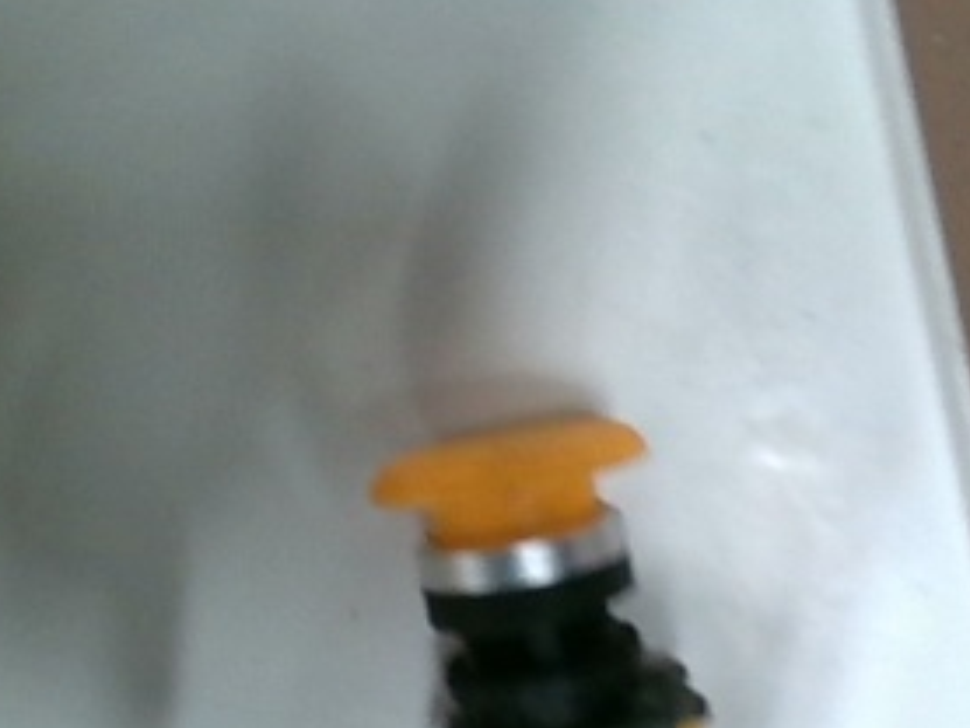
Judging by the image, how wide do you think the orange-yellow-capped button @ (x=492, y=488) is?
16 mm
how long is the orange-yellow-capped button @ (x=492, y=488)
33 mm
